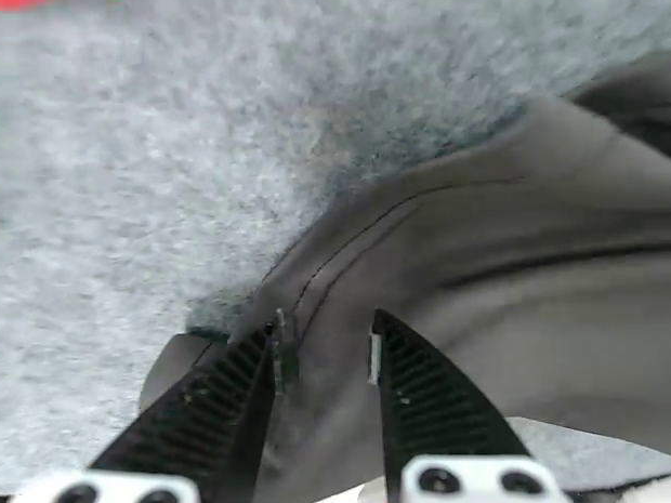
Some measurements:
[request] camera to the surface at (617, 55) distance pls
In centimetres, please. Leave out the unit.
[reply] 11.8
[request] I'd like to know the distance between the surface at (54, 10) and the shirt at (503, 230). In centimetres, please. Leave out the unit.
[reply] 12.1
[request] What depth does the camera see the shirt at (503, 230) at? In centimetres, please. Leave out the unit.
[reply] 14.2
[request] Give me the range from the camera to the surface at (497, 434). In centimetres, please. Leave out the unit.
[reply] 8.6
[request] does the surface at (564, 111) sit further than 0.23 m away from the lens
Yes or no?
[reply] No.
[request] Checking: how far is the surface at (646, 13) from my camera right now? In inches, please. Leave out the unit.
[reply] 4.4
